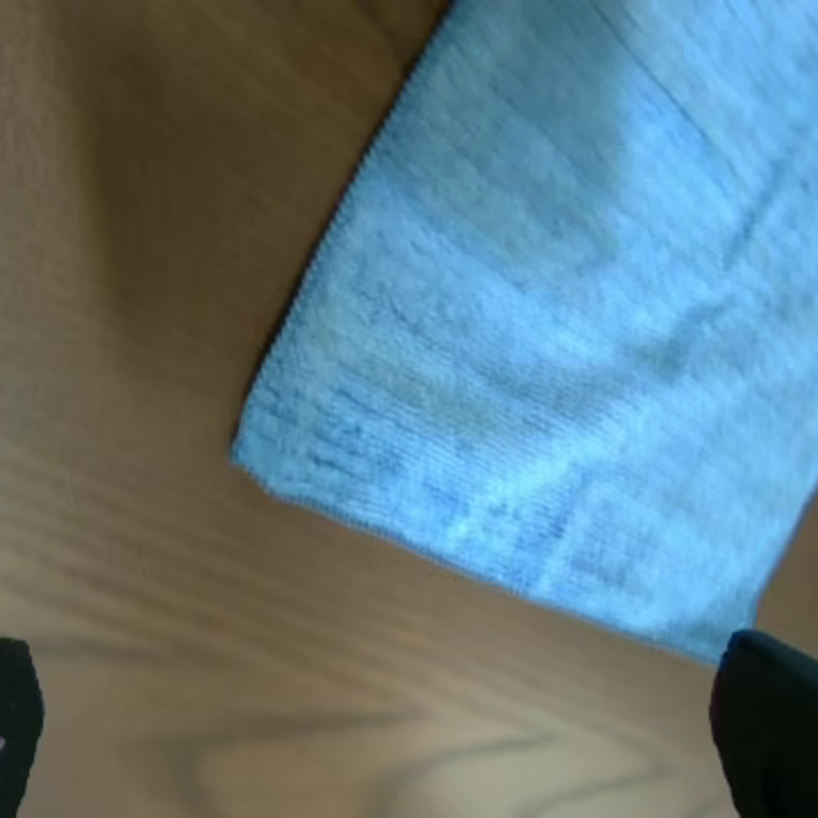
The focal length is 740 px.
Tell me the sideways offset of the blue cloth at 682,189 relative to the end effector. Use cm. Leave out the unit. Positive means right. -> 11.7
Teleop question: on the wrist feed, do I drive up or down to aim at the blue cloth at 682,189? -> up
